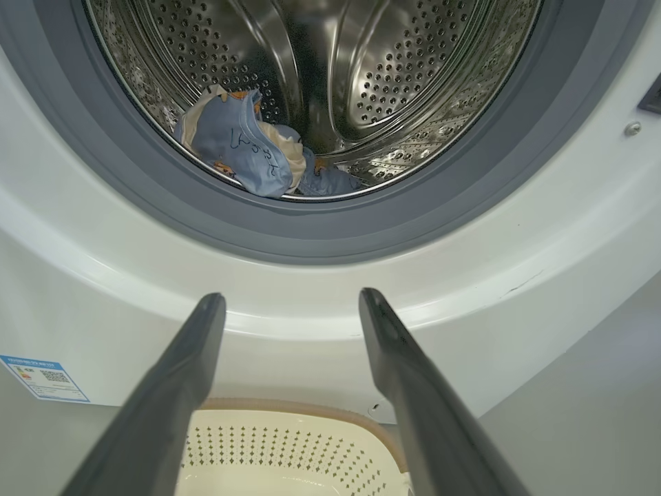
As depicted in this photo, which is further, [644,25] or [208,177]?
[208,177]

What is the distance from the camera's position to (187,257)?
243 mm

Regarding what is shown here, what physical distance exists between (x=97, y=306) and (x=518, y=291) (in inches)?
12.73

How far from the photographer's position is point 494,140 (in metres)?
0.216

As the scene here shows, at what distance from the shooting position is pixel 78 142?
0.173 metres

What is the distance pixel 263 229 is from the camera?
0.788 feet

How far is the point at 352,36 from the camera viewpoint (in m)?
0.438

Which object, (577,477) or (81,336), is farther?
(577,477)

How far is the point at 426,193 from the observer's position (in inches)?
9.54

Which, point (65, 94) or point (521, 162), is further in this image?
point (521, 162)

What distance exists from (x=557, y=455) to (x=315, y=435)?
36.3 cm

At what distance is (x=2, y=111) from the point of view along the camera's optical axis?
15.7cm

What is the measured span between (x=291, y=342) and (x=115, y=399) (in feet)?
0.804

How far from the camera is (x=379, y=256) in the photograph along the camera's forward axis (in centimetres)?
25.7

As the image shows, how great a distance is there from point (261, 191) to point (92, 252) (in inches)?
5.38

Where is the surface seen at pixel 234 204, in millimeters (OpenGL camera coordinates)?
(-75, 33, -252)

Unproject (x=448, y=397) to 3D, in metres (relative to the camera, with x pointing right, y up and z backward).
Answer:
(0.023, -0.029, -0.069)

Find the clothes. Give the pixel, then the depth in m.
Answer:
(253, 145), 0.274 m
